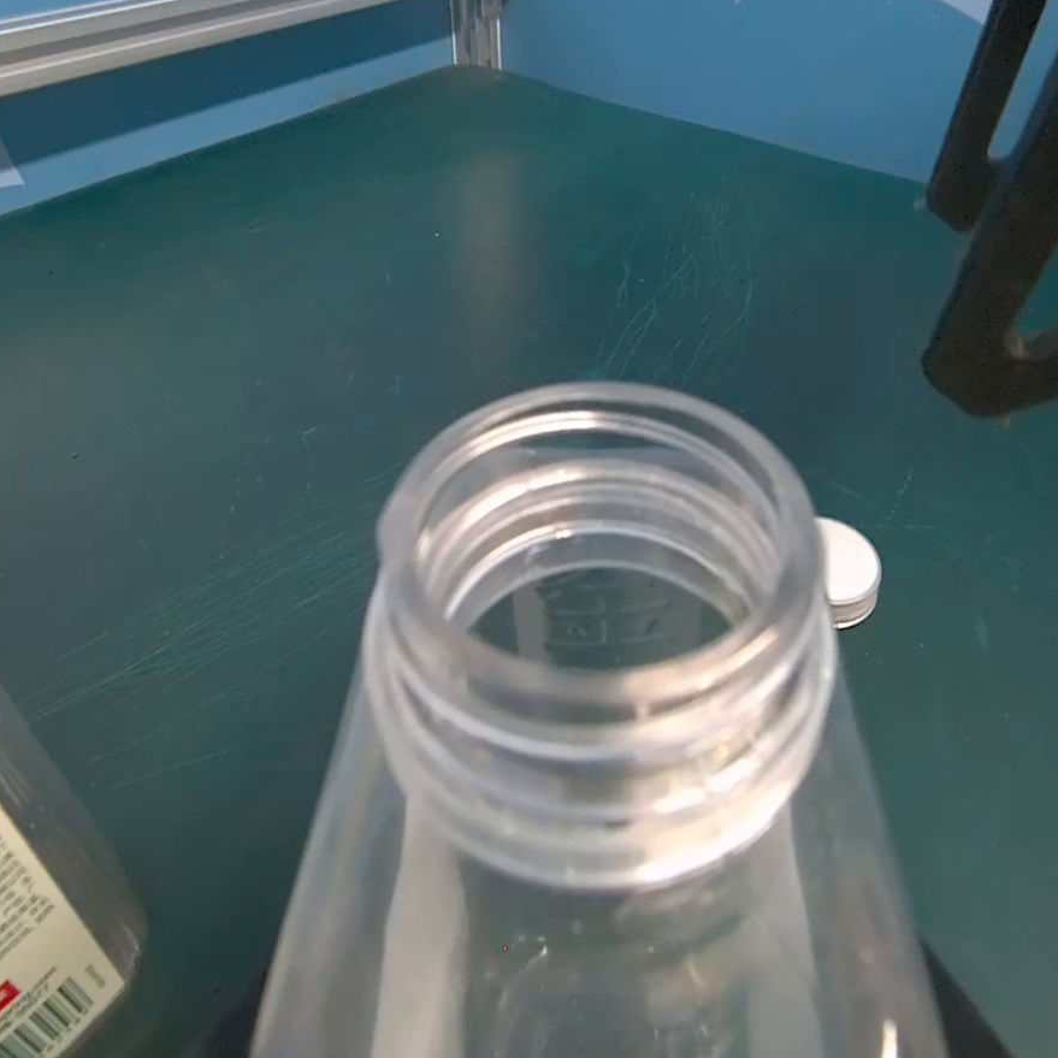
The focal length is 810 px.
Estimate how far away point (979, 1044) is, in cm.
5.6
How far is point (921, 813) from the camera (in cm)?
21.9
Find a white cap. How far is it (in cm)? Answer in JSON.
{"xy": [853, 563], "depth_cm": 27.2}
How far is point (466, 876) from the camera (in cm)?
9.5
